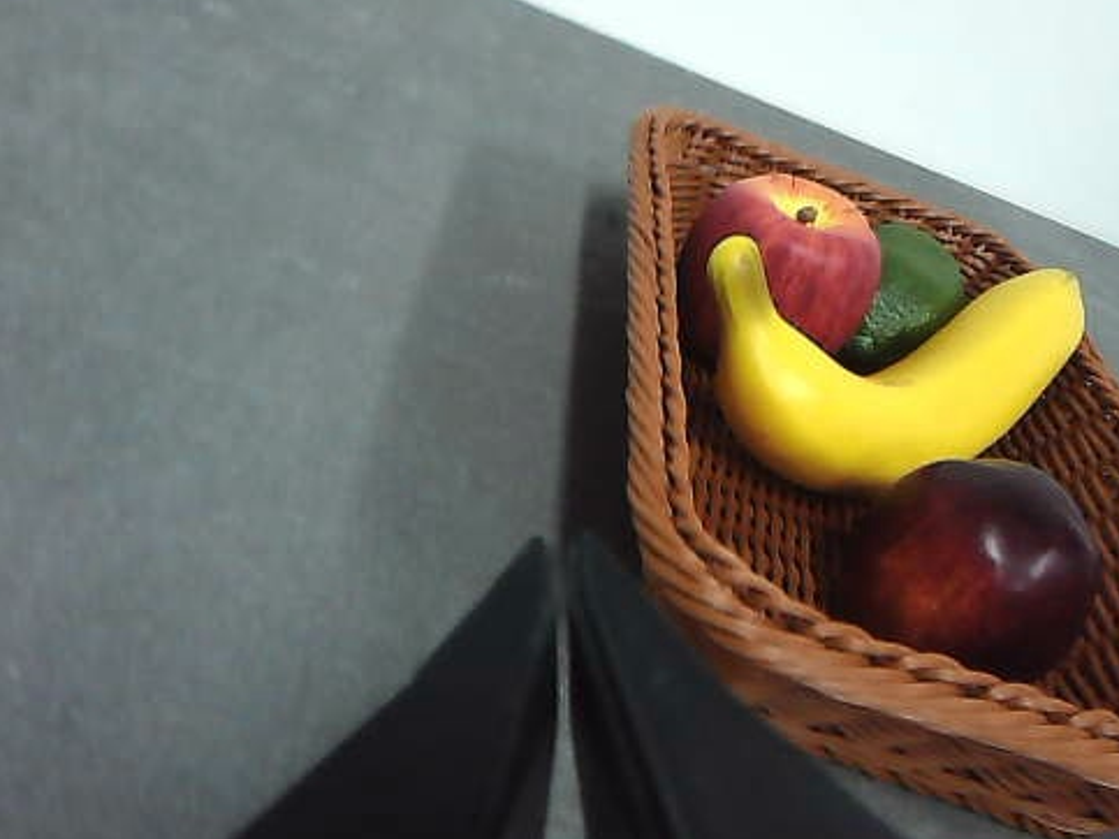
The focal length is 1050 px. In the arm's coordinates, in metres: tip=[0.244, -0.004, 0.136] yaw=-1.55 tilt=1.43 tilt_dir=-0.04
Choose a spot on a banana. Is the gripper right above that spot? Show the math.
Banana: pixel (837, 429)
Where the gripper would land: below the image
Offset right in the image ~ 0.113 m
Offset up in the image ~ 0.169 m
Image right, in the arm's axes = (cos(yaw), sin(yaw)) = (cos(-1.55), sin(-1.55)) = (0.021, -1.000)
Image up, in the arm's axes = (-sin(yaw), cos(yaw)) = (1.000, 0.021)
Move = offset right * image right + offset up * image up = 0.113 * (0.021, -1.000) + 0.169 * (1.000, 0.021) = (0.171, -0.109) m
Goal = tip + move = (0.244, -0.004) + (0.171, -0.109) = (0.415, -0.113) m
Distance to move = sqrt(0.171**2 + (-0.109)**2) = 0.203 m
Lined up (within 0.02 m)? 0.203 >= 0.02, so no
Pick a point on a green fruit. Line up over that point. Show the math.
Green fruit: pixel (920, 295)
Where the gripper would land: below the image
Offset right in the image ~ 0.160 m
Offset up in the image ~ 0.255 m
Image right, in the arm's axes = (cos(yaw), sin(yaw)) = (cos(-1.55), sin(-1.55)) = (0.021, -1.000)
Image up, in the arm's axes = (-sin(yaw), cos(yaw)) = (1.000, 0.021)
Move = offset right * image right + offset up * image up = 0.160 * (0.021, -1.000) + 0.255 * (1.000, 0.021) = (0.258, -0.155) m
Goal = tip + move = (0.244, -0.004) + (0.258, -0.155) = (0.502, -0.159) m
Distance to move = sqrt(0.258**2 + (-0.155)**2) = 0.301 m
Lined up to begin with (within 0.02 m)? 0.301 >= 0.02, so no
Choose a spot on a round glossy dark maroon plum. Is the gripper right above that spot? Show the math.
Round glossy dark maroon plum: pixel (976, 566)
Where the gripper would land: below the image
Offset right in the image ~ 0.134 m
Offset up in the image ~ 0.111 m
Image right, in the arm's axes = (cos(yaw), sin(yaw)) = (cos(-1.55), sin(-1.55)) = (0.021, -1.000)
Image up, in the arm's axes = (-sin(yaw), cos(yaw)) = (1.000, 0.021)
Move = offset right * image right + offset up * image up = 0.134 * (0.021, -1.000) + 0.111 * (1.000, 0.021) = (0.114, -0.132) m
Goal = tip + move = (0.244, -0.004) + (0.114, -0.132) = (0.358, -0.136) m
Distance to move = sqrt(0.114**2 + (-0.132)**2) = 0.174 m
Lined up (within 0.02 m)? 0.174 >= 0.02, so no
